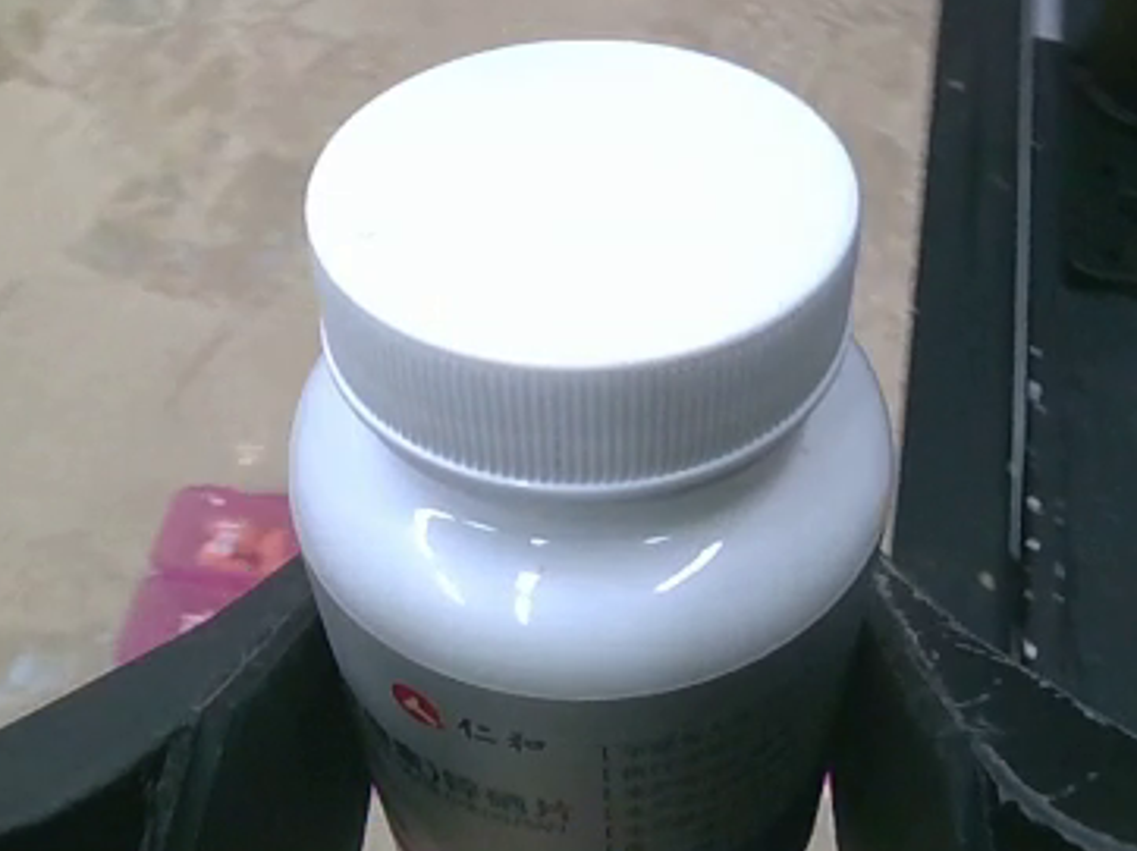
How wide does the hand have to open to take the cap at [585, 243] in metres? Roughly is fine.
0.03 meters
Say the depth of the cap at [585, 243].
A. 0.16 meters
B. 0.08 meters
B.
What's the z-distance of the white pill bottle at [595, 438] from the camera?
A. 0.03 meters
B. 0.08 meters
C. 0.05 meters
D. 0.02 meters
B.
